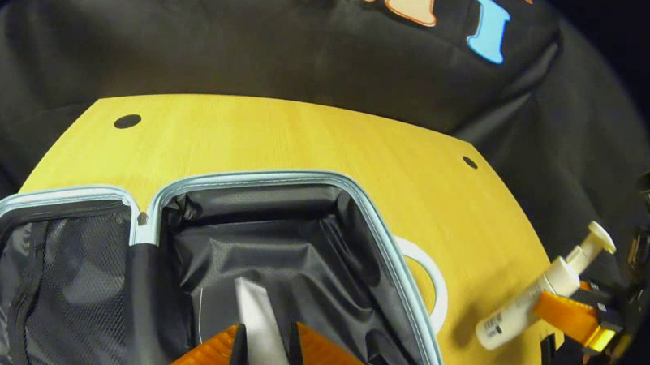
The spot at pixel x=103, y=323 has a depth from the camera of 135 millimeters.
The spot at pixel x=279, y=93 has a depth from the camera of 581 millimeters.
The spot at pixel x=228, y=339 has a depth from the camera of 99 millimeters.
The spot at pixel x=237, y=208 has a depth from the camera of 257 millimeters.
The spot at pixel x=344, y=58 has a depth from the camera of 534 millimeters.
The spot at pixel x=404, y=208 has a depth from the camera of 429 millimeters.
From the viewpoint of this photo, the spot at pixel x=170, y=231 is 221 millimeters away.
